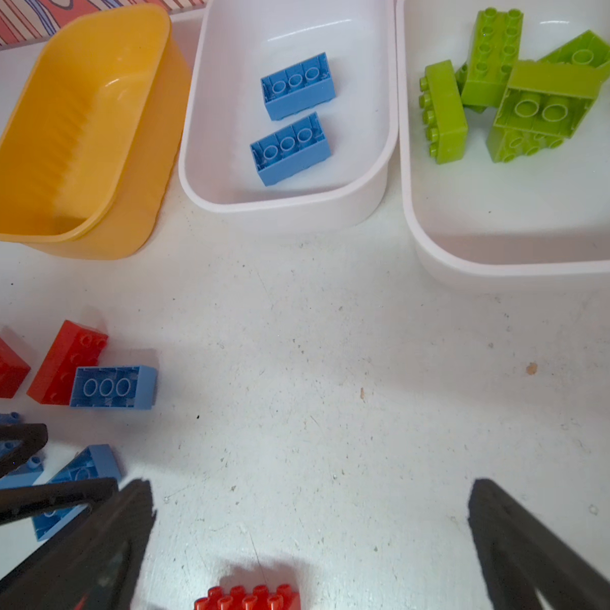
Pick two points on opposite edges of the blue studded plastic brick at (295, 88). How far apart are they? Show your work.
Real size ≈ 6.5 cm
Edges: (264, 101), (331, 74)
Size in pixels = sqrt((331 - 264)^2 + (101 - 74)^2) = 72 px
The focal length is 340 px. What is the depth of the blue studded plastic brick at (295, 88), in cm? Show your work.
Depth = focal length * real size / size in pixels = 340 * 6.5 / 72 = 30.7 cm
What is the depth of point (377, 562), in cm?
21.2
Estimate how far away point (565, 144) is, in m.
0.253
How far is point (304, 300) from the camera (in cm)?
27.5
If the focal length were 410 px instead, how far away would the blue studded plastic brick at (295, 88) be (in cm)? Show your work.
Depth = focal length * real size / size in pixels = 410 * 6.5 / 72 = 37.0 cm
